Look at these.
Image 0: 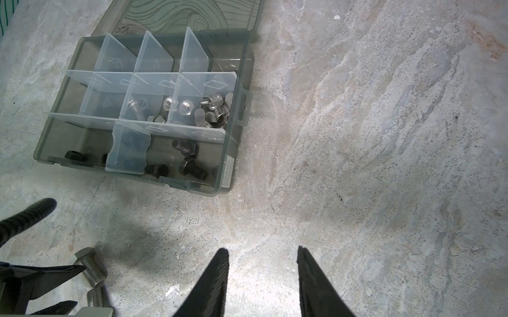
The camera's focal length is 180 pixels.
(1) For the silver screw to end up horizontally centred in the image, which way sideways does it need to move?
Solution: right
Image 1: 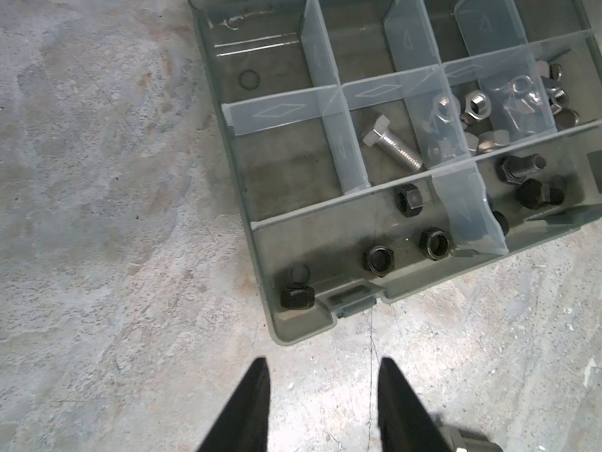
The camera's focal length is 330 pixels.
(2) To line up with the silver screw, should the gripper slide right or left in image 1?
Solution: right
